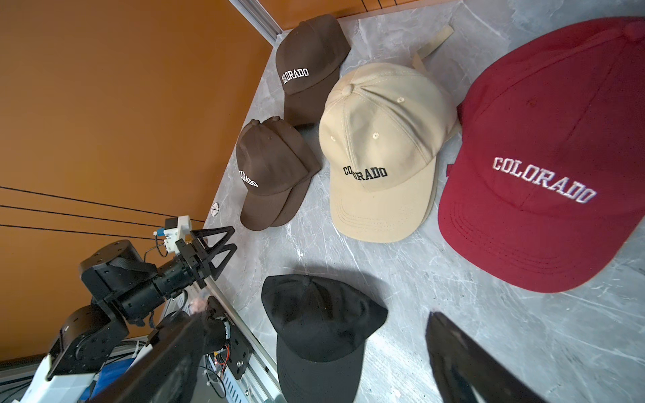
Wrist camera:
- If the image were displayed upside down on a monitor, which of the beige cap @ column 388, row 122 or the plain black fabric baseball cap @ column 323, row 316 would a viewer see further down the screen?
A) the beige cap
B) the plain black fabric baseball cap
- A) the beige cap
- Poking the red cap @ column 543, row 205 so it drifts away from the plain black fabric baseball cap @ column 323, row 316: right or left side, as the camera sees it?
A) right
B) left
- B) left
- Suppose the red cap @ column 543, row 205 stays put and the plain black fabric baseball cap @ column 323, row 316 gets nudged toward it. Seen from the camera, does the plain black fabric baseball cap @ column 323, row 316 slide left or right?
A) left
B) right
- B) right
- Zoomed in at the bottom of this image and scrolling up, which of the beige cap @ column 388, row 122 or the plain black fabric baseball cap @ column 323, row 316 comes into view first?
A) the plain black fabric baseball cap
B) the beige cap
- A) the plain black fabric baseball cap
